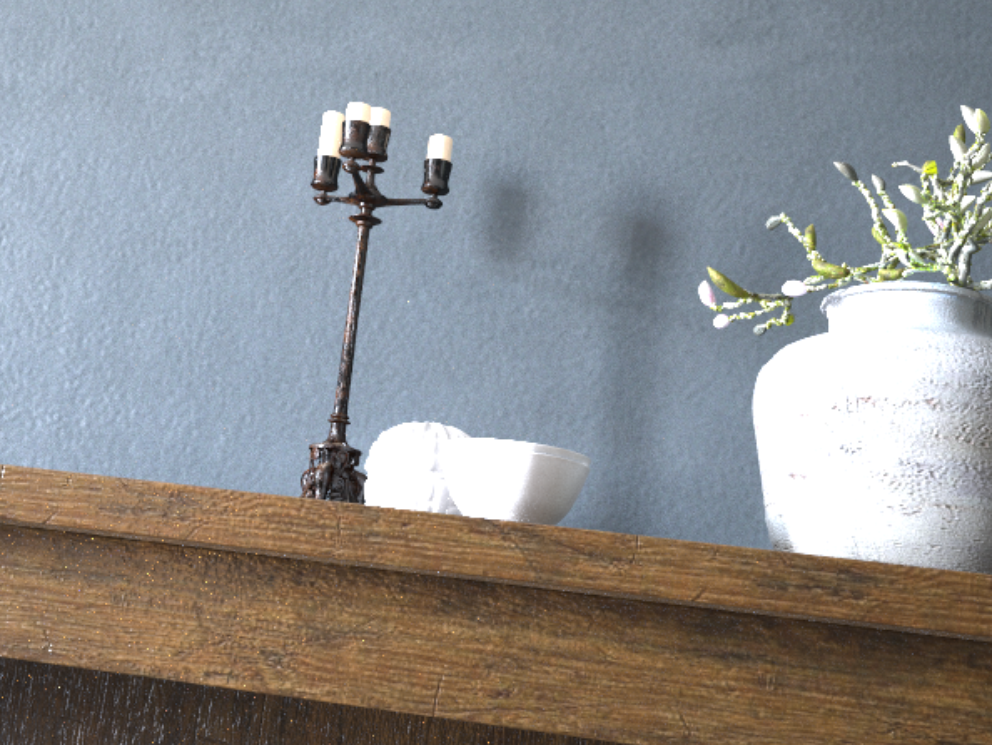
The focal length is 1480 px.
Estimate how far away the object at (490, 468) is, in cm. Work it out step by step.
Edge pixels: (366, 459), (583, 485)
Actual size ≈ 18.0 cm
Size in the image = √((583 - 366)² + (485 - 459)²) = 219 px
Depth = focal length × actual size / size in the image = 1480 × 18.0 / 219 = 121.6 cm
